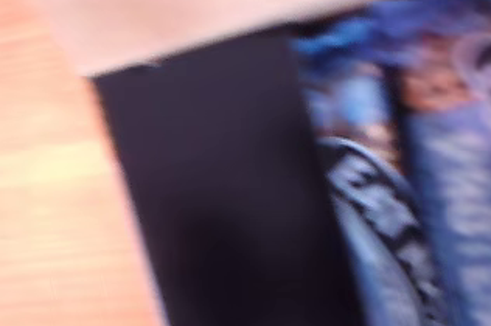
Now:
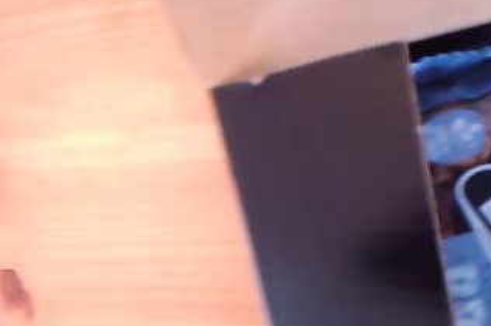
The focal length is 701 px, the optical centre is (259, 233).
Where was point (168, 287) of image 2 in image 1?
[73, 301]
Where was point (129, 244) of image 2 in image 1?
[34, 260]
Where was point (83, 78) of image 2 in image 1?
out of view
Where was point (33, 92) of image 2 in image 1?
out of view
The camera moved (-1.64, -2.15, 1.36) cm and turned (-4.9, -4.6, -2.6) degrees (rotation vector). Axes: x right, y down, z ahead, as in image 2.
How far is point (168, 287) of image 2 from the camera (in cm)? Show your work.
Match in image 1: (73, 301)
Lens distortion: small
Corrected for the turn = (73, 301) rotated by (4.9, 4.6, 2.6) degrees = (131, 233)
Parallax in y = 233 - 287 = -54 px
Pixels from centre = 233 - 233 = 0 px
Depth = (focal length * move down - pixels from centre * move ahead) / parallax = (701 * (-2.15) - 0 * 1.36) / (-54) = (-1507.15 - 0) / (-54) = -1507.15 / (-54) = 27.9 cm
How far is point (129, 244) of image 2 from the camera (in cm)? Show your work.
Match in image 1: (34, 260)
Lens distortion: small
Corrected for the turn = (34, 260) rotated by (4.9, 4.6, 2.6) degrees = (95, 191)
Parallax in y = 191 - 244 = -53 px
Pixels from centre = 191 - 233 = -42 px
Depth = (focal length * move down - pixels from centre * move ahead) / parallax = (701 * (-2.15) - (-42) * 1.36) / (-53) = (-1507.15 - (-57.12)) / (-53) = -1450.03 / (-53) = 27.4 cm
